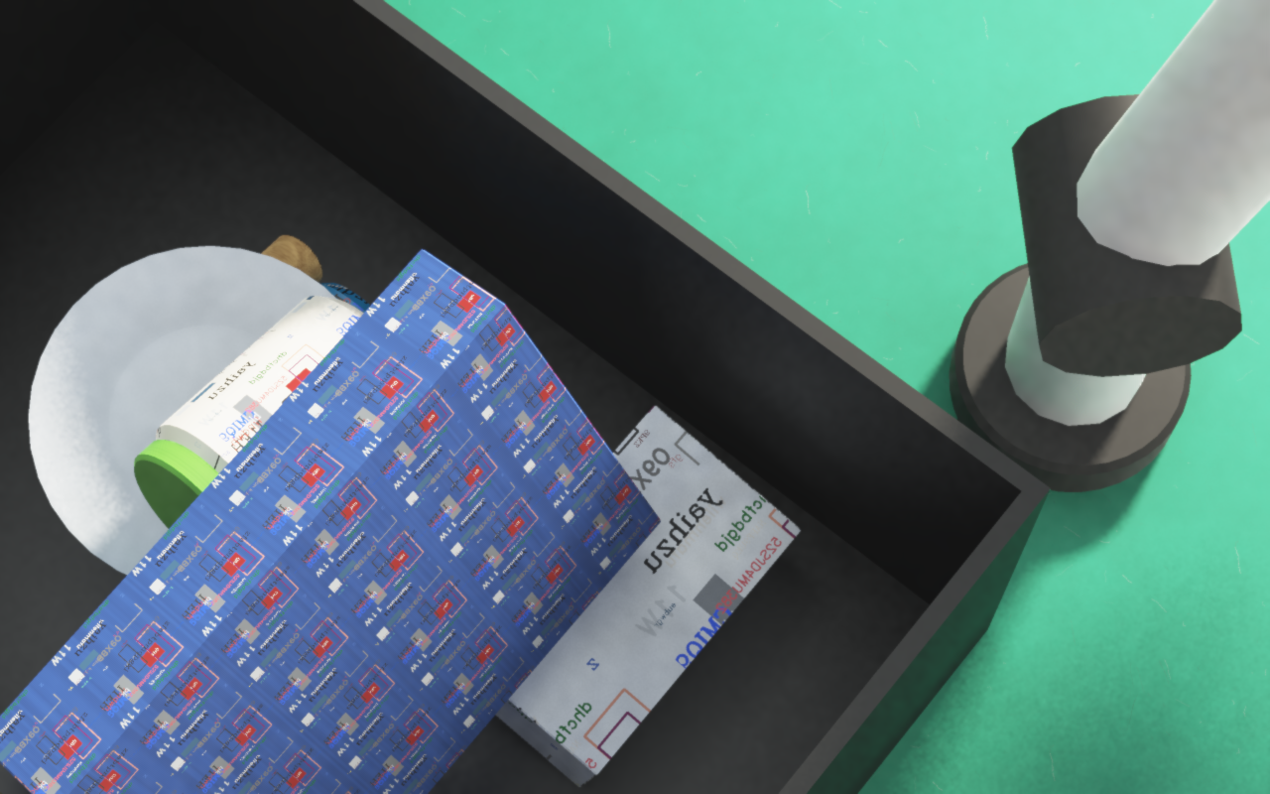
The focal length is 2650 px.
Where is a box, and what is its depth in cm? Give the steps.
Location: (650, 601)
Opposite edges: (510, 727), (727, 466)
Span in the image = √((727 - 510)² + (727 - 466)²) = 339 px
Physical span ≈ 17.3 cm
Depth = focal length · physical span / span in the image = 2650 · 17.3 / 339 = 135.2 cm
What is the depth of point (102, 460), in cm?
134.3
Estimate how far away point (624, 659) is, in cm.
132.4
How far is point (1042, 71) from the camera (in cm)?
152.6
